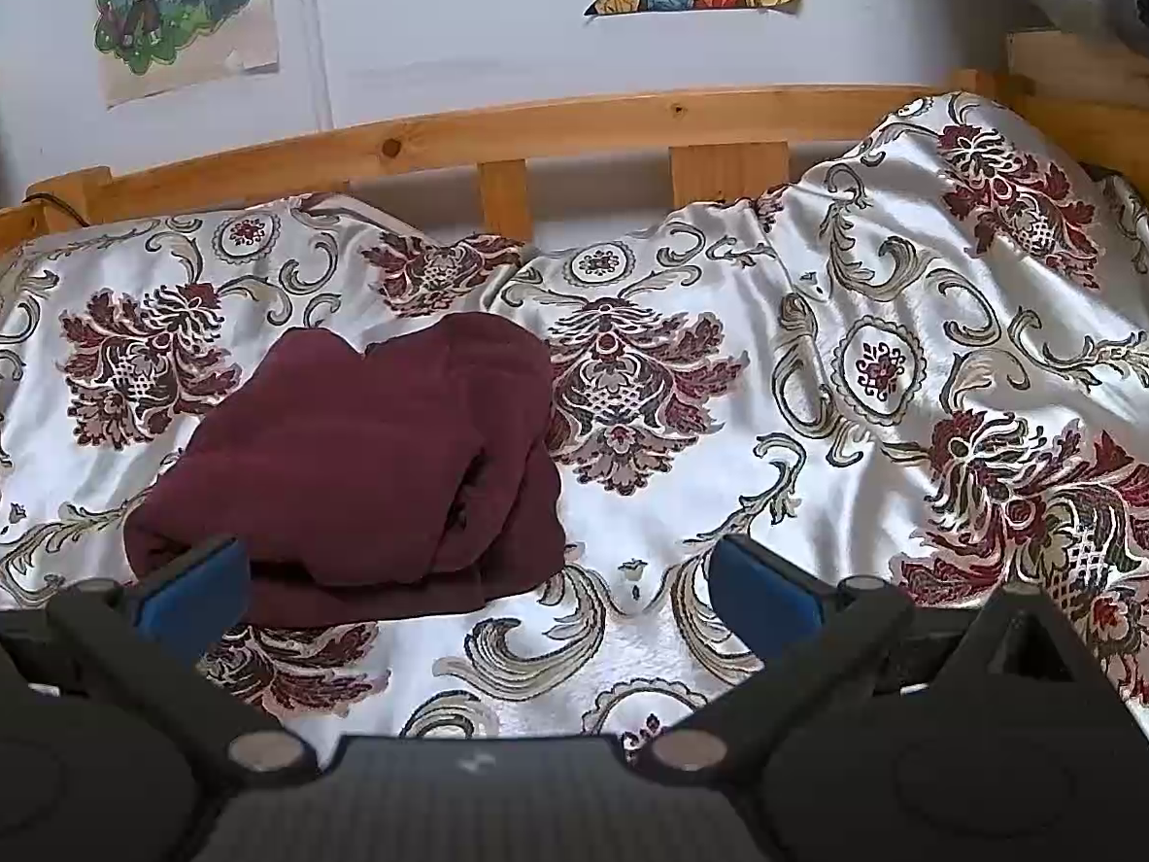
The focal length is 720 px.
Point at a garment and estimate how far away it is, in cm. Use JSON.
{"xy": [365, 463], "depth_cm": 33.4}
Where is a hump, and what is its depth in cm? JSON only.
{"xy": [987, 220], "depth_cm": 38.4}
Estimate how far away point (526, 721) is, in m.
0.251
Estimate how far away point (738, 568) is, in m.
0.117
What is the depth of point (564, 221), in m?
0.723
